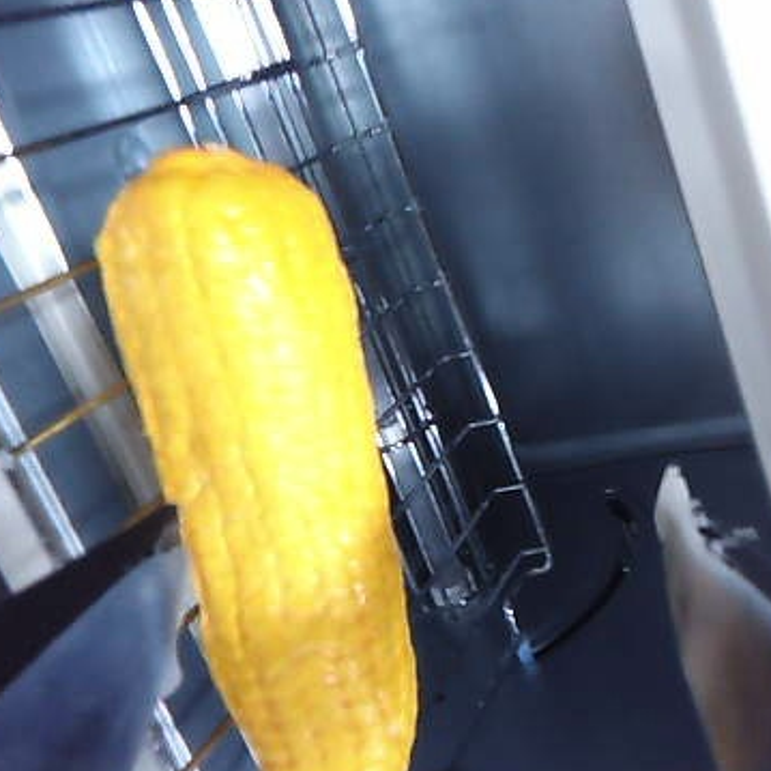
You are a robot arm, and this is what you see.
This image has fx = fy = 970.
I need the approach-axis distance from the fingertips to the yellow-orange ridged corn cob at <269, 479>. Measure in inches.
approximately 1.3 in
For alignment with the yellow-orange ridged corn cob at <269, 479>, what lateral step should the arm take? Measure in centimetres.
left 2.8 cm
